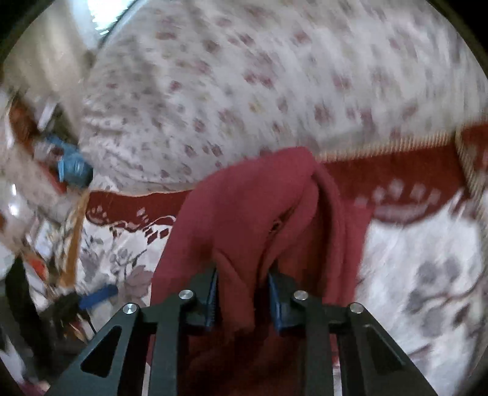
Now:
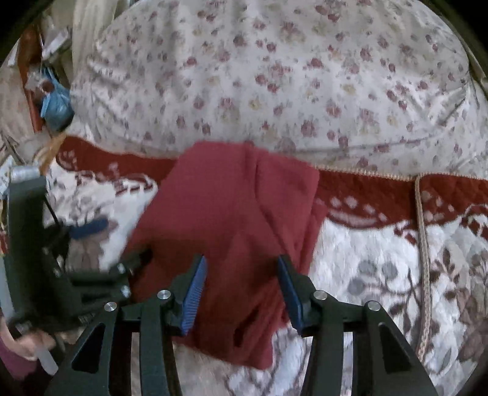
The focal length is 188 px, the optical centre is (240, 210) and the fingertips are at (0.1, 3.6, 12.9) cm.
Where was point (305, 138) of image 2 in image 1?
[323, 126]
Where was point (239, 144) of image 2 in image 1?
[256, 156]
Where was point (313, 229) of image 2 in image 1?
[356, 240]
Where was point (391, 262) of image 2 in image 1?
[453, 256]
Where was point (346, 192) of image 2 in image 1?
[386, 178]
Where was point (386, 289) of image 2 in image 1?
[449, 294]
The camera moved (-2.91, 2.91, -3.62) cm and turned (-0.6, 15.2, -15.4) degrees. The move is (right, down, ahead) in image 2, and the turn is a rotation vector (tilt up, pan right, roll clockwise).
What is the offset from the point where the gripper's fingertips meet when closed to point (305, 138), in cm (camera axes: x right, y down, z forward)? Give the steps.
Match in image 1: (323, 126)
Lens distortion: too large to triangulate
Estimated depth ≈ 30.0 cm
Right of the camera ≈ 11.4 cm
Down from the camera ≈ -12.7 cm
From the fingertips = (right, down, depth) − fingertips = (11.4, -12.7, 30.0) − (0.1, 3.6, 12.9) = (11.3, -16.3, 17.1) cm
Would the fingertips close on that exact spot? no
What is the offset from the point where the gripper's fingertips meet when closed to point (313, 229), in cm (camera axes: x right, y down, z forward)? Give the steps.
Match in image 1: (356, 240)
Lens distortion: too large to triangulate
Estimated depth ≈ 18.8 cm
Right of the camera ≈ 7.7 cm
Down from the camera ≈ 2.1 cm
From the fingertips = (right, down, depth) − fingertips = (7.7, 2.1, 18.8) − (0.1, 3.6, 12.9) = (7.6, -1.5, 5.9) cm
Would the fingertips close on that exact spot? no
